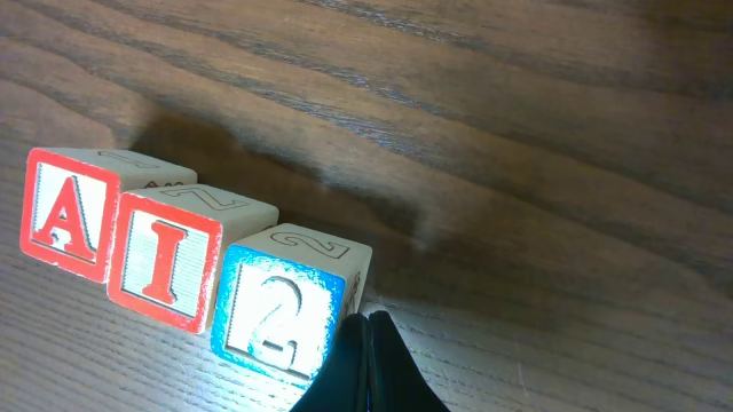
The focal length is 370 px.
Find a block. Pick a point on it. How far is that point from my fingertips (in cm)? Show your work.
Where the fingertips would meet: at (362, 340), depth ≈ 9.5 cm
Block: at (181, 222), depth ≈ 8.8 cm
Ahead = object depth - fingertip depth = 8.8 - 9.5 = -0.7 cm
Right of the fingertips ≈ -4.3 cm
Down from the fingertips ≈ -3.1 cm
Straight-line distance = sqrt(ahead^2 + right^2 + down^2) = sqrt((-0.7)^2 + (-4.3)^2 + (-3.1)^2) = 5.3 cm
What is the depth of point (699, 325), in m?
0.09
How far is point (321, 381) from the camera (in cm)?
6.1
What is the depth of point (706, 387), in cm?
9.3
